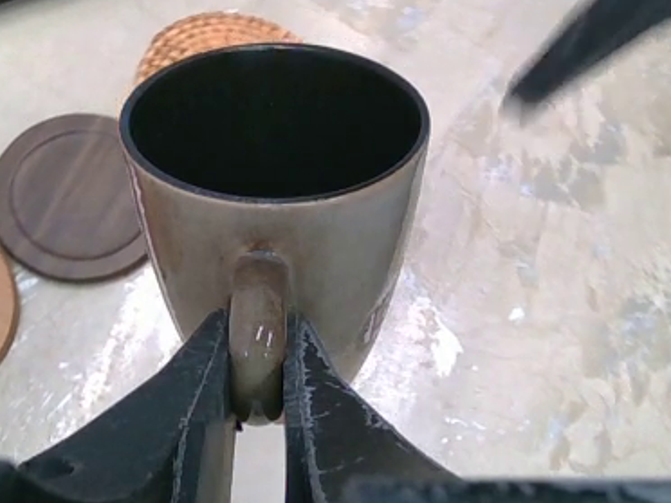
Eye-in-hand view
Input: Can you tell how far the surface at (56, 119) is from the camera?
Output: Close to 34.8 centimetres.
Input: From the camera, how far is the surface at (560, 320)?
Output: That's 39.3 centimetres.
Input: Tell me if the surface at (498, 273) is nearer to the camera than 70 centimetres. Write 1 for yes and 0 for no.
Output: 1
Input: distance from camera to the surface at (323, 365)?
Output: Somewhere near 11.3 centimetres.
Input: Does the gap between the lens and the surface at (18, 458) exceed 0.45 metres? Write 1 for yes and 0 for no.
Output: 0
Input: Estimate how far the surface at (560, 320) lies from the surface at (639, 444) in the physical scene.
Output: Somewhere around 7.5 centimetres.
